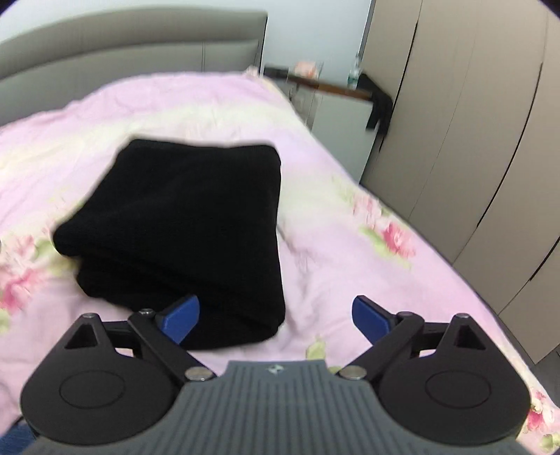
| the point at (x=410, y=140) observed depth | 141.0 cm. |
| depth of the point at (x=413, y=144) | 139.2 cm. |
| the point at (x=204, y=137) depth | 60.6 cm. |
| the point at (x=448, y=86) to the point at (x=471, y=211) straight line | 70.3 cm. |
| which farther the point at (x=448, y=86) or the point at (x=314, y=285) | The point at (x=448, y=86). |
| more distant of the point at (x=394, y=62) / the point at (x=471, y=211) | The point at (x=394, y=62). |
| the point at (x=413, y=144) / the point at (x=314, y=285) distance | 143.1 cm. |
